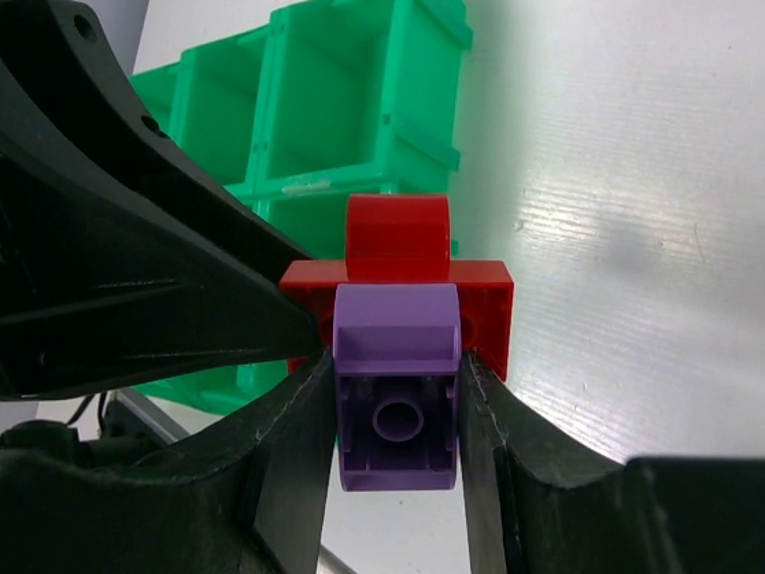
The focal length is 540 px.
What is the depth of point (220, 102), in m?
0.476
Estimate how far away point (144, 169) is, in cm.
16.1
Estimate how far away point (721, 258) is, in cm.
27.7
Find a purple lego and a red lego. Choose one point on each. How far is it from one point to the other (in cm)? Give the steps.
Purple lego: pixel (396, 330), depth ≈ 13.4 cm
Red lego: pixel (396, 233), depth ≈ 16.2 cm
Difference across the image ≈ 2.7 cm
Depth difference = 16.2 − 13.4 = 2.8 cm
Total distance = √(difference across the image² + depth difference²) = √(2.7² + 2.8²) = 3.9 cm
